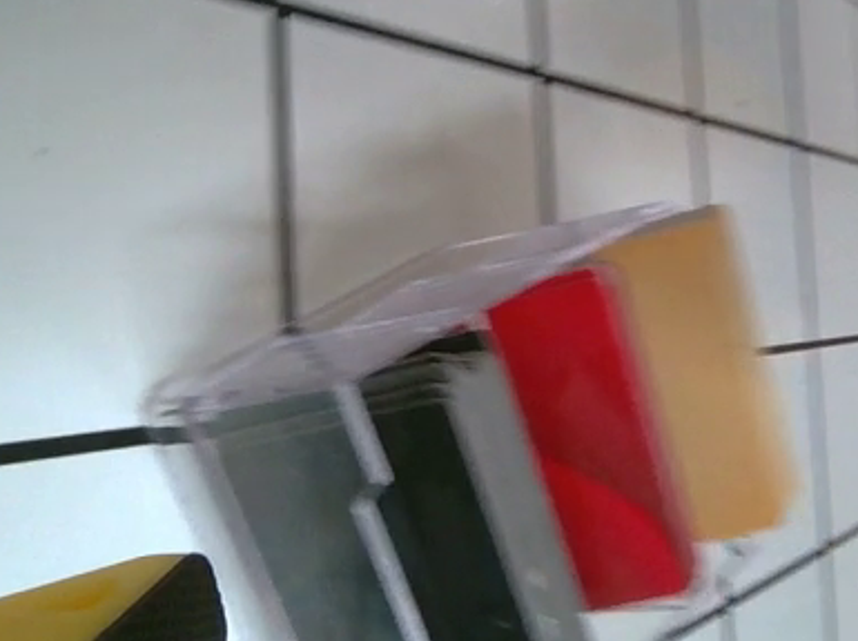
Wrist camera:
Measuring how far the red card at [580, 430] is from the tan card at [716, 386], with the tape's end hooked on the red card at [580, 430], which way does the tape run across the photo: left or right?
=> Right
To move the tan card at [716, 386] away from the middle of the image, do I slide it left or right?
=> Right
